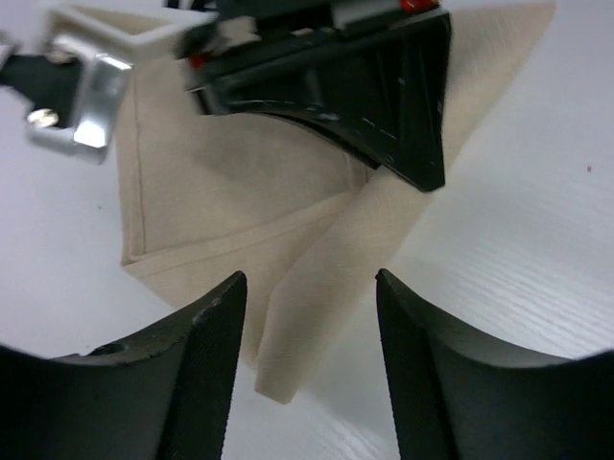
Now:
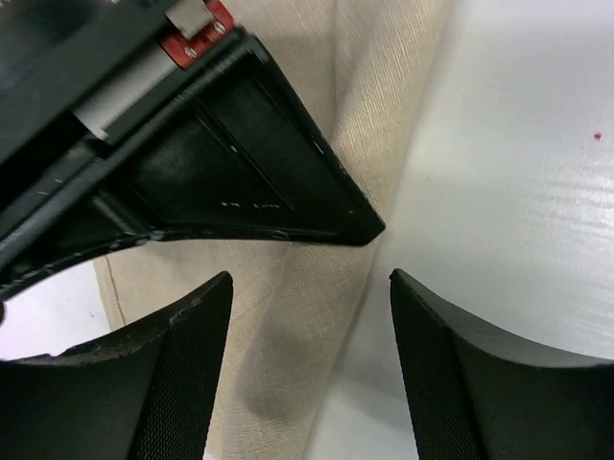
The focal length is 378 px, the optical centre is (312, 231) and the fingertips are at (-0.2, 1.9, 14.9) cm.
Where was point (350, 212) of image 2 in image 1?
[432, 163]
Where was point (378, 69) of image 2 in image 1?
[479, 73]
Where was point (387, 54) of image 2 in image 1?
[487, 66]
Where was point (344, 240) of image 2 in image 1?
[417, 182]
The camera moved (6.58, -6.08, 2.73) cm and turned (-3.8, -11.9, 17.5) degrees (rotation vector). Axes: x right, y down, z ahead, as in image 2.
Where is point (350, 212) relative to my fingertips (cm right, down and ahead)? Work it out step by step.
In image 1: (432, 163)
Lens distortion: small
Corrected for the turn = (432, 163) rotated by (3.8, 11.9, -17.5) degrees = (494, 80)
Shift in x = 494 - 350 = 144 px
Pixels from centre = 494 - 312 = 182 px
Depth = (focal length * move right - pixels from centre * move ahead) / shift = (378 * 6.58 - 182 * 2.73) / 144 = (2487.24 - 496.86) / 144 = 1990.38 / 144 = 13.8 cm
Right of the camera = (x - centre x) * depth / focal length = (350 - 312) * 13.8 / 378 = 1.4 cm
Down from the camera = (y - centre y) * depth / focal length = (212 - 231) * 13.8 / 378 = -0.7 cm
From the fingertips = (right, down, depth) - fingertips = (1.4, -0.7, 13.8) - (-0.2, 1.9, 14.9) = (1.6, -2.6, -1.1) cm
Between the fingers? no
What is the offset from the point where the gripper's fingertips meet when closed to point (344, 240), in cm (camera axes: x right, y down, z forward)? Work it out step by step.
In image 1: (417, 182)
Lens distortion: small
Corrected for the turn = (417, 182) rotated by (3.8, 11.9, -17.5) degrees = (483, 107)
Shift in x = 483 - 344 = 139 px
Pixels from centre = 483 - 312 = 171 px
Depth = (focal length * move right - pixels from centre * move ahead) / shift = (378 * 6.58 - 171 * 2.73) / 139 = (2487.24 - 466.83) / 139 = 2020.41 / 139 = 14.5 cm
Right of the camera = (x - centre x) * depth / focal length = (344 - 312) * 14.5 / 378 = 1.2 cm
Down from the camera = (y - centre y) * depth / focal length = (240 - 231) * 14.5 / 378 = 0.3 cm
From the fingertips = (right, down, depth) - fingertips = (1.2, 0.3, 14.5) - (-0.2, 1.9, 14.9) = (1.4, -1.6, -0.4) cm
Between the fingers? maybe
